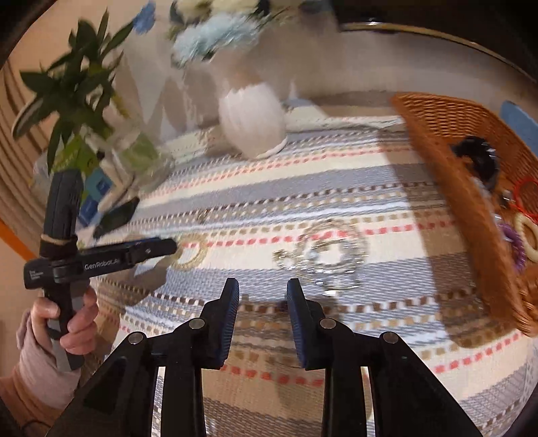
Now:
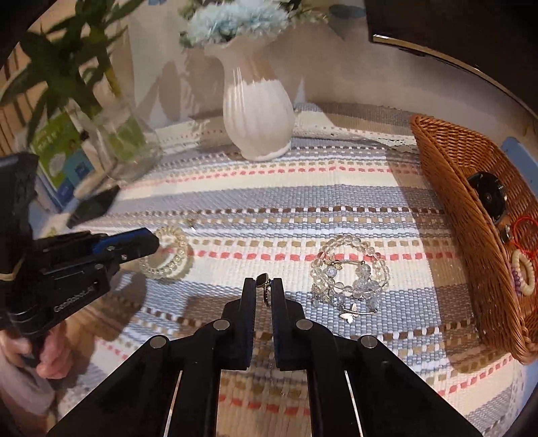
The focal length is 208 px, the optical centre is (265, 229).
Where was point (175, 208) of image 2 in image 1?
[188, 209]
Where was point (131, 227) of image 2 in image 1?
[152, 229]
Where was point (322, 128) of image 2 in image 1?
[316, 121]
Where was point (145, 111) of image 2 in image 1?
[155, 127]
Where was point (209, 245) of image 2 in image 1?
[217, 237]
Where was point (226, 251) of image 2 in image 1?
[231, 240]
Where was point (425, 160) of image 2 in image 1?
[412, 136]
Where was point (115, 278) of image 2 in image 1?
[139, 274]
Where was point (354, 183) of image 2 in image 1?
[345, 167]
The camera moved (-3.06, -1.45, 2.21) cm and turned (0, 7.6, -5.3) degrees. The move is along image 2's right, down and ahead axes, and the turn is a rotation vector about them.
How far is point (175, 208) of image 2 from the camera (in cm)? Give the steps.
Same point in image 1: (188, 209)
Lens distortion: too large to triangulate
Estimated depth ~ 25.1 cm
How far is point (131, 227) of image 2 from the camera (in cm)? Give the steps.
Same point in image 1: (152, 229)
Lens distortion: too large to triangulate
Estimated depth ~ 24.9 cm
